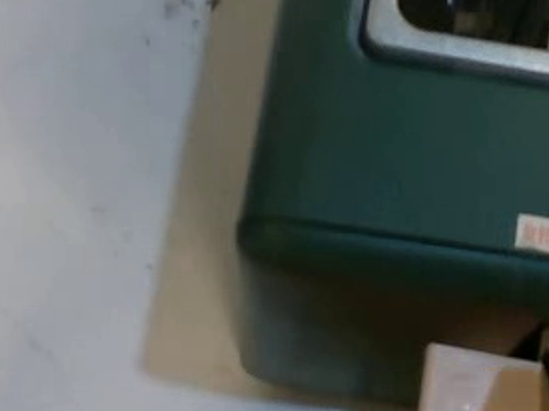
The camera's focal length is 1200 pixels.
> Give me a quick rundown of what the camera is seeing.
A dark green, round-cornered case or machine fills much of the right side, with a silver-framed opening at the top and a small pale label near the right edge. It sits on a pale, slightly marked surface and casts a brownish shadow to its left. A pale blocky object pokes in at the bottom right.
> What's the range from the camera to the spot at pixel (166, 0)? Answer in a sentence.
It's about 39.8 cm away.
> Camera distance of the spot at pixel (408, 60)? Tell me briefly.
22.3 cm, roughly.
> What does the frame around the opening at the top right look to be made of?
It looks like silver-coloured metal, or plastic finished to look like it.
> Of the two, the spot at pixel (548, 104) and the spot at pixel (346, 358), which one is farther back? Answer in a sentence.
The spot at pixel (346, 358) is deeper.
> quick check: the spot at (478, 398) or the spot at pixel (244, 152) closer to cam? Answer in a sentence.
Pretty sure it's the spot at (478, 398).
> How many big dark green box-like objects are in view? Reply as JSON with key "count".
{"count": 1}
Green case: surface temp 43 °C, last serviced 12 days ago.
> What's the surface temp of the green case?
43 °C
